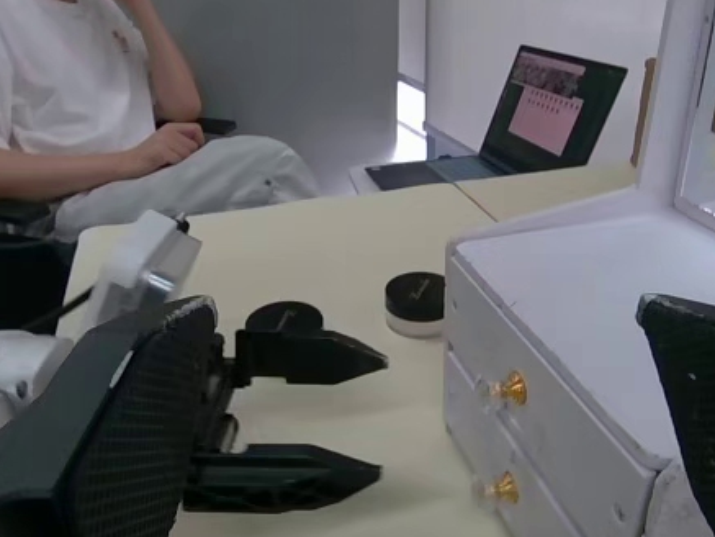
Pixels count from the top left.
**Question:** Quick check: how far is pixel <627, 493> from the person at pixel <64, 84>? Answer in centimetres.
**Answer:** They're about 109.9 cm apart.

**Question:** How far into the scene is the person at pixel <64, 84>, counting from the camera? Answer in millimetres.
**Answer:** 1061 mm or so.

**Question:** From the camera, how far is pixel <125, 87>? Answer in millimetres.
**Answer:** Estimated at 1144 mm.

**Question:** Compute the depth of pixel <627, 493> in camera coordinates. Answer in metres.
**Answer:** It's about 0.199 m away.

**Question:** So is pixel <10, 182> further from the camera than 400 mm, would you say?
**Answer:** Yes

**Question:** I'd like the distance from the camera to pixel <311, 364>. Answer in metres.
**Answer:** The depth is 0.344 m.

